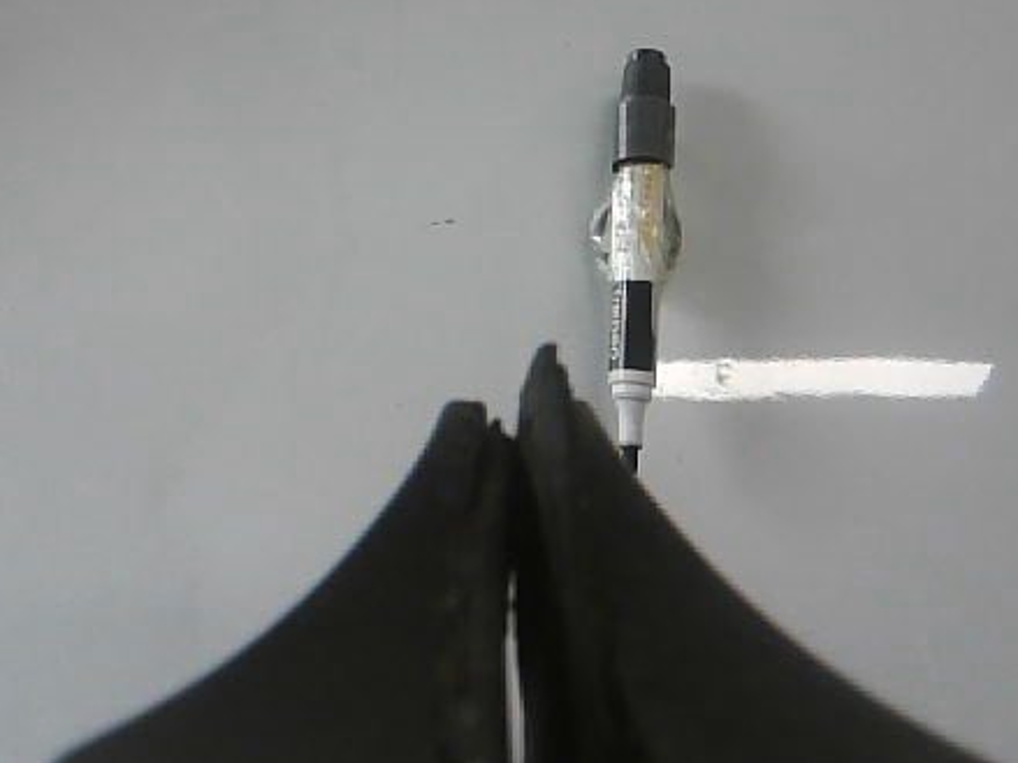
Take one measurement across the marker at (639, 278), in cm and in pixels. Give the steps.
True span ~ 11.3 cm
Opposite edges: (628, 62), (646, 404)
Span in pixels = sqrt((646 - 628)**2 + (404 - 62)**2) = 342 px
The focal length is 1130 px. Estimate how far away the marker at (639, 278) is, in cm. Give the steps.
Distance = focal length * true span / span in pixels = 1130 * 11.3 / 342 = 37.3 cm
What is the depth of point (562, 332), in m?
0.374
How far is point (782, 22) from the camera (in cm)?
39.6
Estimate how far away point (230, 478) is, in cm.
36.4
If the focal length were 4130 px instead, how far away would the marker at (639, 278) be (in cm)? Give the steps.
Distance = focal length * true span / span in pixels = 4130 * 11.3 / 342 = 136.5 cm
